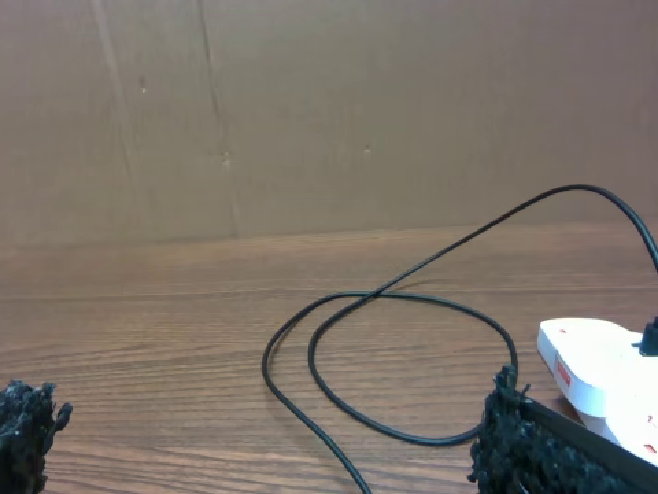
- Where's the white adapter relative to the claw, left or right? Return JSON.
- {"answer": "right"}
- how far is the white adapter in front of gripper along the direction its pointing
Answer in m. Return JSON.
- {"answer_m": 0.134}
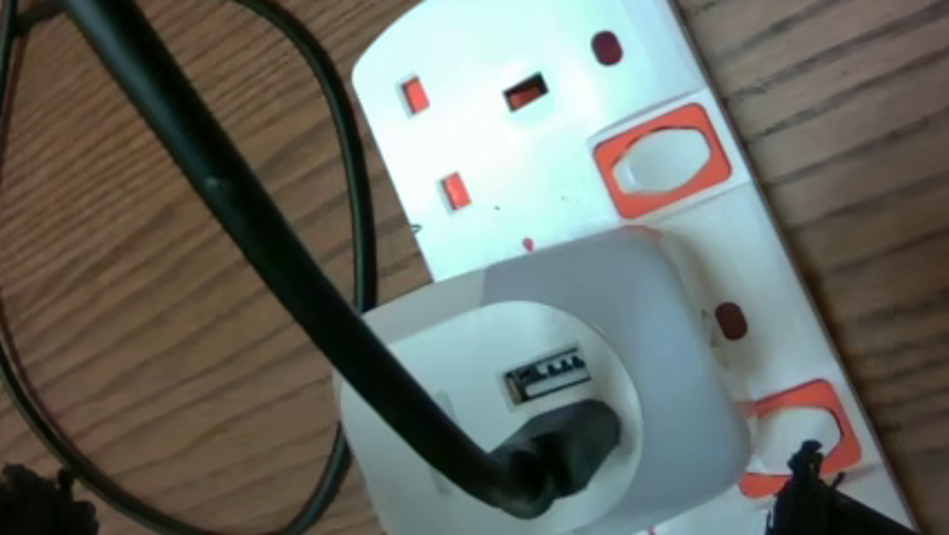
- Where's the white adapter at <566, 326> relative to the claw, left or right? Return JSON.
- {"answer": "right"}
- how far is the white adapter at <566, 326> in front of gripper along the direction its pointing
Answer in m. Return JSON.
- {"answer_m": 0.021}
